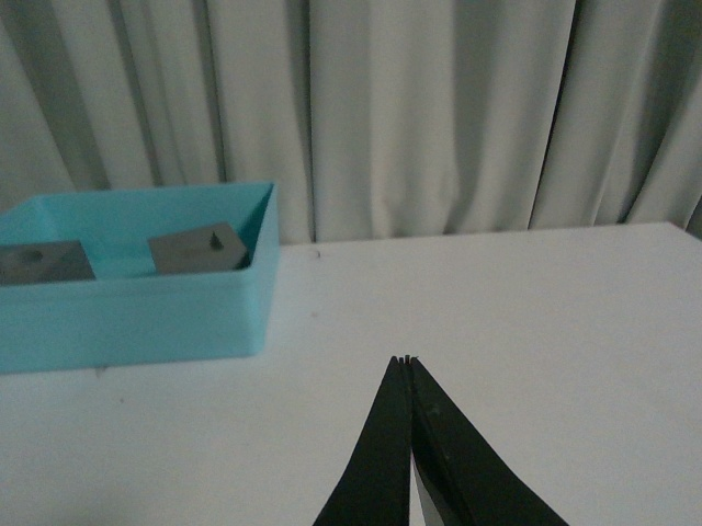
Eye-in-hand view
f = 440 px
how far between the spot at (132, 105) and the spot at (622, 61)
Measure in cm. 59.4 cm.
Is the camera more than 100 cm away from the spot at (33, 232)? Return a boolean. False
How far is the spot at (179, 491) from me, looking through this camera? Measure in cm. 31.5 cm.
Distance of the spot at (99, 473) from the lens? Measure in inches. 13.0 in.
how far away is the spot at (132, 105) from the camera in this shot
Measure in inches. 20.9 in.
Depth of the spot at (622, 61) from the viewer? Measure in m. 0.515 m.
